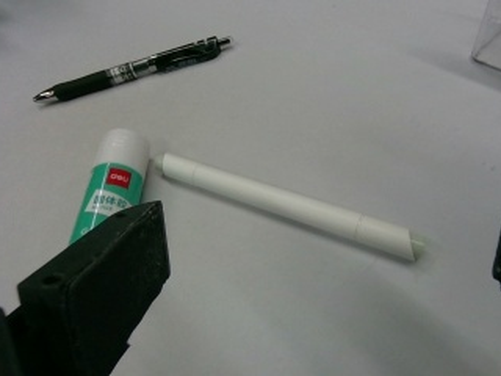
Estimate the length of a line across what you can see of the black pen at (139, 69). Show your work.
True size ~ 14.6 cm
Edge pixels: (35, 101), (230, 42)
Size in the image = sqrt((230 - 35)**2 + (101 - 42)**2) = 204 px
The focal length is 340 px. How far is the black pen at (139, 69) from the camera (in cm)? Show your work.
Depth = focal length * true size / size in the image = 340 * 14.6 / 204 = 24.3 cm
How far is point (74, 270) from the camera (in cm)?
5.9
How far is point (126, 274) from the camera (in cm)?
7.1
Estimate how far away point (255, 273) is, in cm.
15.5
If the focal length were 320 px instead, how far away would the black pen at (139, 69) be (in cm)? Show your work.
Depth = focal length * true size / size in the image = 320 * 14.6 / 204 = 22.9 cm
